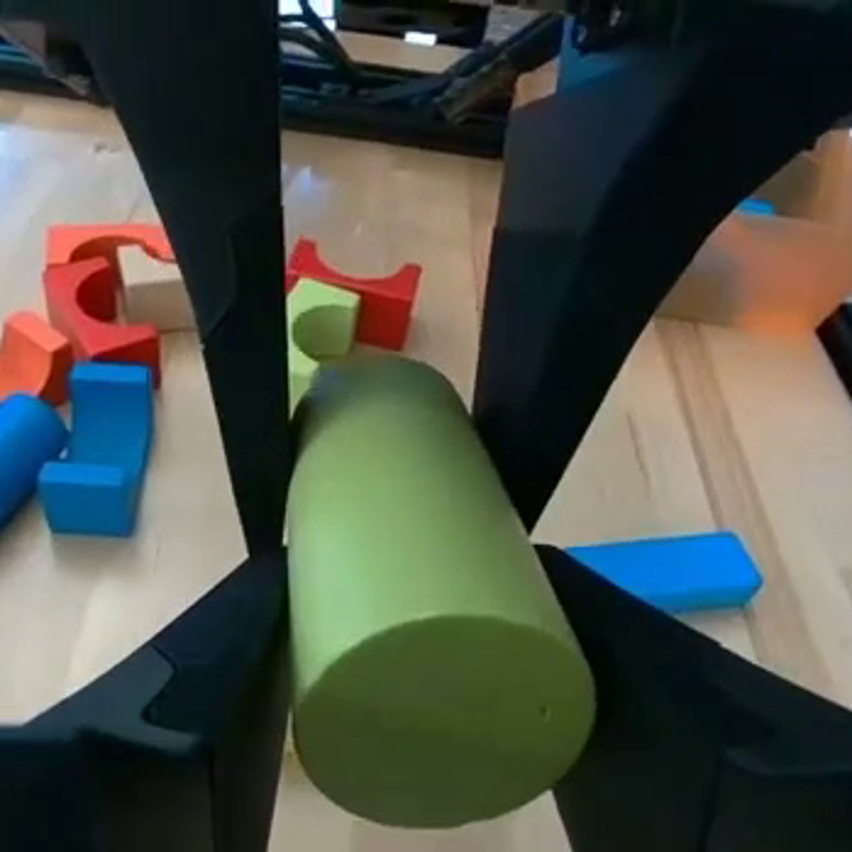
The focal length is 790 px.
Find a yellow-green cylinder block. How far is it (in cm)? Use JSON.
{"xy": [445, 692], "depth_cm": 7.3}
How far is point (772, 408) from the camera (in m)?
0.372
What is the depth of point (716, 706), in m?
0.062
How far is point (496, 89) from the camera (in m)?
0.477
